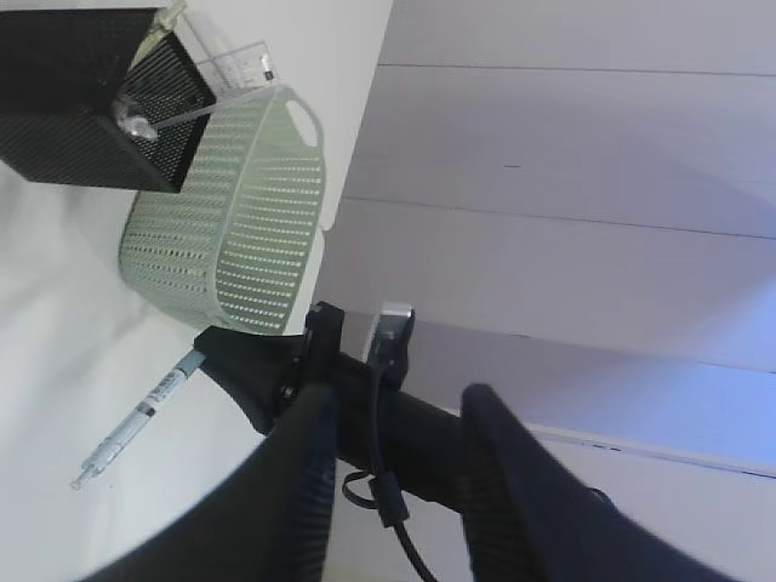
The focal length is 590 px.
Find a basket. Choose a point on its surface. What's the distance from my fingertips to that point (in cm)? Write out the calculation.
Where the fingertips would meet: at (400, 428), depth ~ 12.0 cm
Basket: at (216, 251), depth ~ 43.0 cm
Forward = object depth - fingertip depth = 43.0 - 12.0 = 31.0 cm
Right of the fingertips ~ -12.7 cm
Down from the fingertips ~ -4.6 cm
Straight-line distance = sqrt(forward**2 + right**2 + down**2) = sqrt(31.0**2 + (-12.7)**2 + (-4.6)**2) = 33.8 cm
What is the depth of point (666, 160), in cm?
154.2
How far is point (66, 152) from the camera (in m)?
0.335
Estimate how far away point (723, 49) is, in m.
1.185
